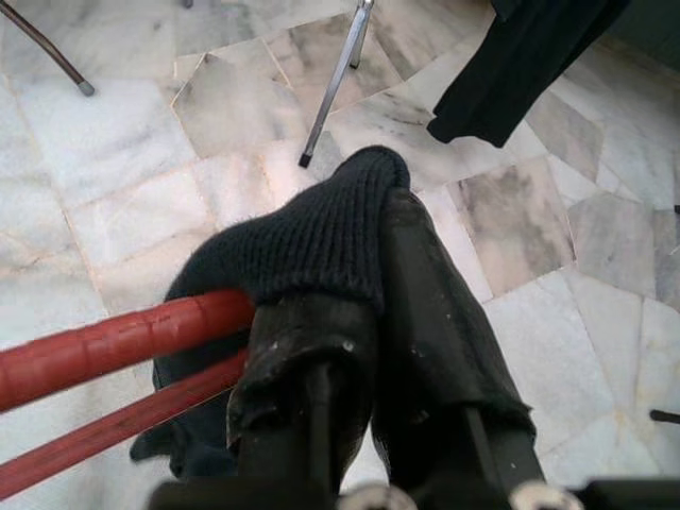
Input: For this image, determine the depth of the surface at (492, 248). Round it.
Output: about 39 inches
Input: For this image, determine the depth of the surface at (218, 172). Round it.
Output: about 35 inches
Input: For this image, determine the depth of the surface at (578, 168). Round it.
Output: about 47 inches
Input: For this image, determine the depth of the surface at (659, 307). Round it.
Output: about 41 inches
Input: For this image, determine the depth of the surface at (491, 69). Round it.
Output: about 30 inches
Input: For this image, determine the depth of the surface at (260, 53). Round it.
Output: about 42 inches
